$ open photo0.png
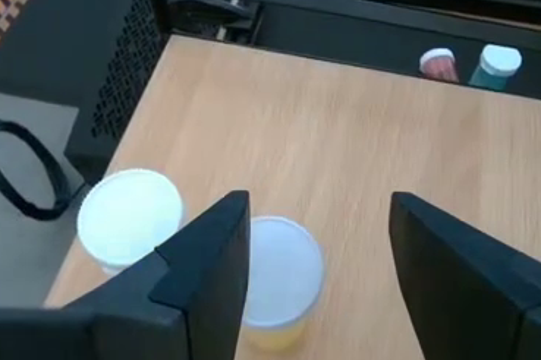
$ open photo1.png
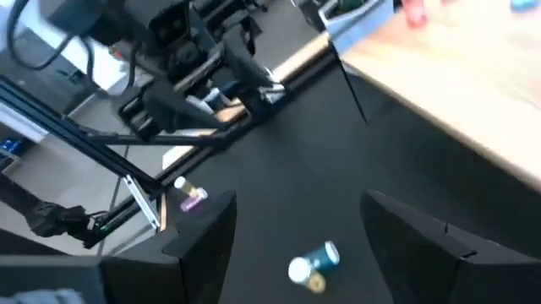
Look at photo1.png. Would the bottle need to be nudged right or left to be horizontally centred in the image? Left.
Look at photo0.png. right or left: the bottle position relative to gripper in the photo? Right.
